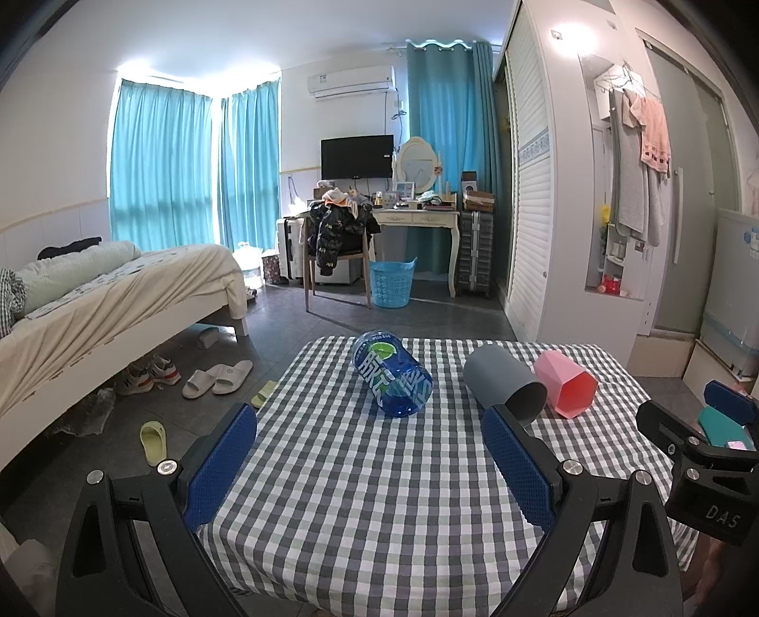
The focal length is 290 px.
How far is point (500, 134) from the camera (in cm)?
201.9
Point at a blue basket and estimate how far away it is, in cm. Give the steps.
Position in the image: (391, 279)
Edges: (370, 285), (411, 283)
Size in the image = √((411 - 370)² + (285 - 283)²) = 41 px
Physical size ≈ 30.1 cm
Distance from the camera = focal length · physical size / size in the image = 290 · 30.1 / 41 = 212.9 cm
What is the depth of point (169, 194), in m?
2.415
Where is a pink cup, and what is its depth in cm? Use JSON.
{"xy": [570, 386], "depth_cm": 29.1}
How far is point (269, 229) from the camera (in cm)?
320.8
